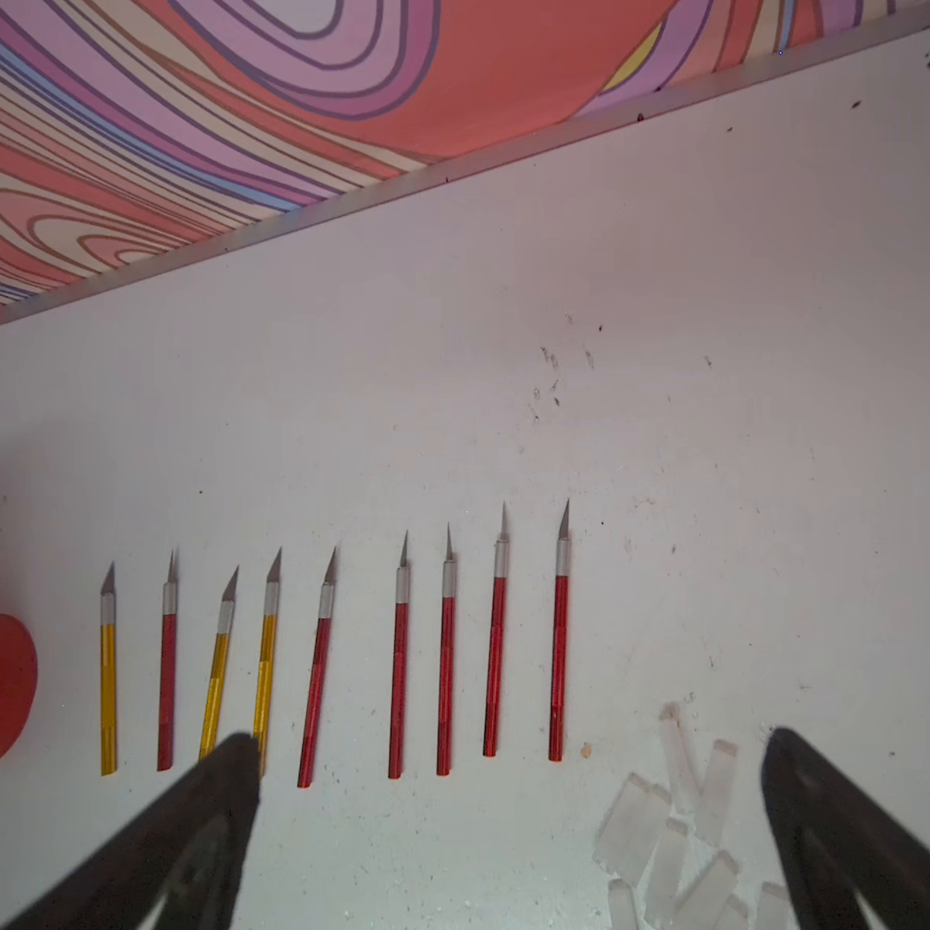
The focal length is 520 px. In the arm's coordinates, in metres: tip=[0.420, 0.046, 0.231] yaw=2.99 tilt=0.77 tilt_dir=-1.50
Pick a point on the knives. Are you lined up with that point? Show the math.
Knives: at (445, 667)
Where the gripper would land, going straight down: (597, 670)
Gap right in the image ≈ -0.092 m
Gap up in the image ≈ 0.000 m
Image right, in the arm's axes = (cos(yaw), sin(yaw)) = (cos(2.99), sin(2.99)) = (-0.989, 0.151)
Image up, in the arm's axes = (-sin(yaw), cos(yaw)) = (-0.151, -0.989)
Move = gap right · image right + gap up · image up = -0.092 · (-0.989, 0.151) + 0.000 · (-0.151, -0.989) = (0.091, -0.014) m
New position = tip + move = (0.420, 0.046) + (0.091, -0.014) = (0.511, 0.032) m
Distance to move = √(0.091² + (-0.014)²) = 0.092 m
Lined up (within 0.02 m)? 0.092 ≥ 0.02, so no
